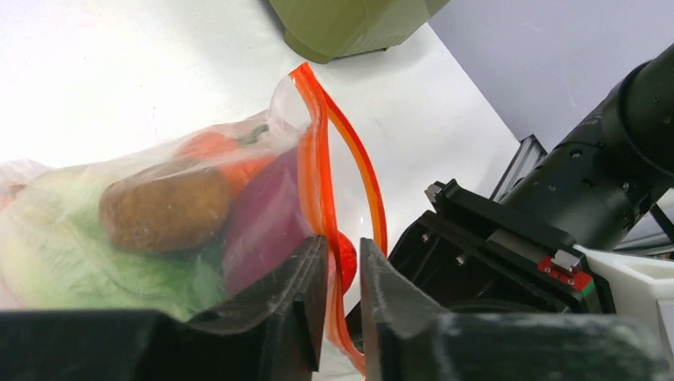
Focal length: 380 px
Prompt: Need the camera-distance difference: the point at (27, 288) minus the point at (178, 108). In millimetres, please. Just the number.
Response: -127

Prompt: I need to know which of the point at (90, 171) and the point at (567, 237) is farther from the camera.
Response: point at (90, 171)

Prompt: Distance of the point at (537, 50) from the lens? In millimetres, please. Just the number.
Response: 689

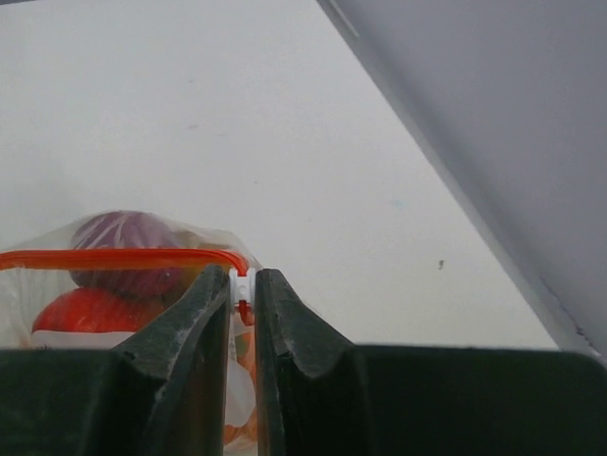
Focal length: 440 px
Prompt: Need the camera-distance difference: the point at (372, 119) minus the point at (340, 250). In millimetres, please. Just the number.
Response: 100

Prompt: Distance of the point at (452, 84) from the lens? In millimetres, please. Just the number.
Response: 569

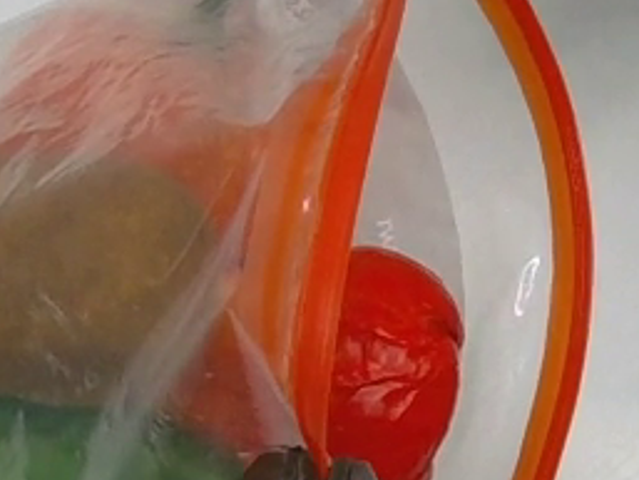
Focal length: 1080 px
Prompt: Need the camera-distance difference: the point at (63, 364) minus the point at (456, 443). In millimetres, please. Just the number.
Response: -175

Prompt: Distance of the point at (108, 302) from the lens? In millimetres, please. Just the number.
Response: 185

